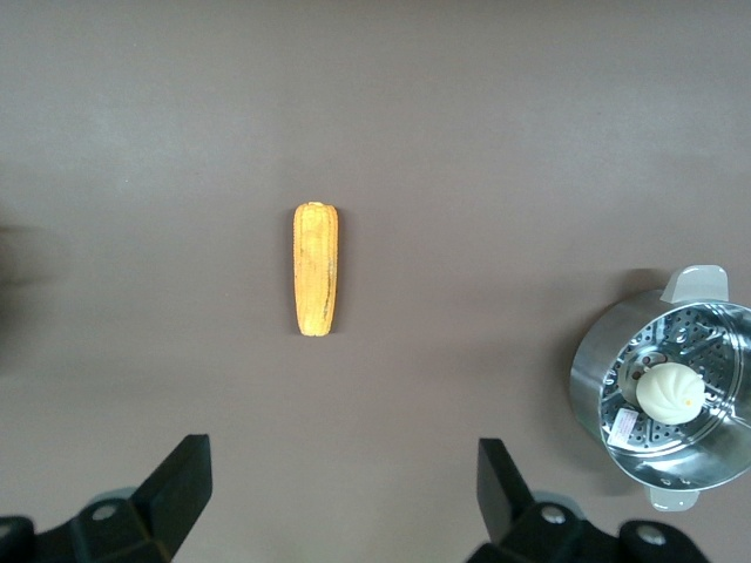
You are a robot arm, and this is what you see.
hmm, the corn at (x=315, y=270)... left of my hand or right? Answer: left
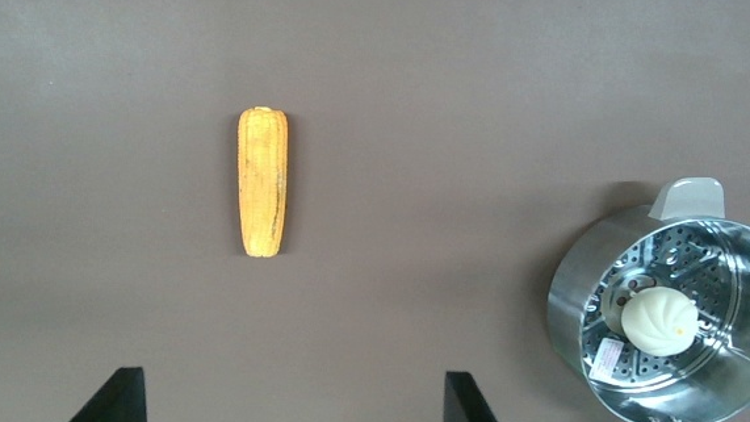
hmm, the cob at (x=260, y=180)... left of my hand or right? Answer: left
